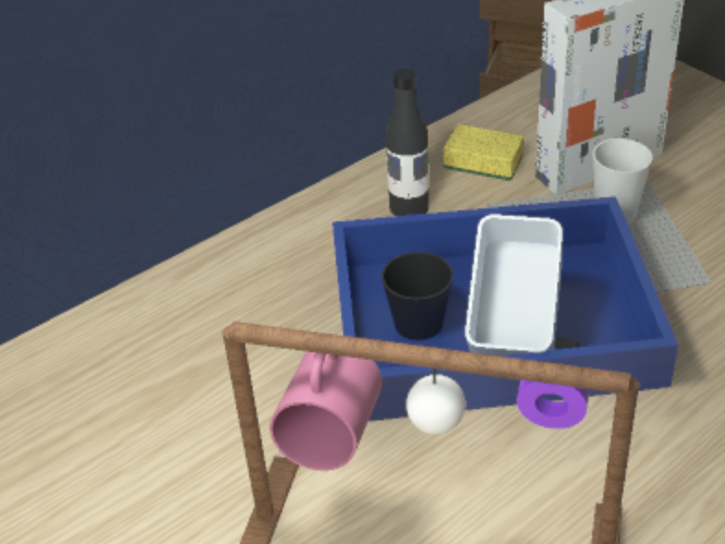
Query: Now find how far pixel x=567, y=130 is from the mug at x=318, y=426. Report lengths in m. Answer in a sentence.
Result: Going straight from the mug at x=318, y=426 to pixel x=567, y=130 covers 0.68 metres.
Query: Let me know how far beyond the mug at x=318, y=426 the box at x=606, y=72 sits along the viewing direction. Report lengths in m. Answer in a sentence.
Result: Along the optical axis, the box at x=606, y=72 is offset behind the mug at x=318, y=426 by 0.43 metres.
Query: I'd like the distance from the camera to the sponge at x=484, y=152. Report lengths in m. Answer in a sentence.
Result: Seen from the camera, the sponge at x=484, y=152 lies at a depth of 1.72 metres.
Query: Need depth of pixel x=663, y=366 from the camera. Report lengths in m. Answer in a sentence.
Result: The distance from the camera to pixel x=663, y=366 is 1.35 metres.
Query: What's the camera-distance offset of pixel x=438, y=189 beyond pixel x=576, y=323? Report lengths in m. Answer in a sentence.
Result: The range offset of pixel x=438, y=189 beyond pixel x=576, y=323 is 0.25 metres.
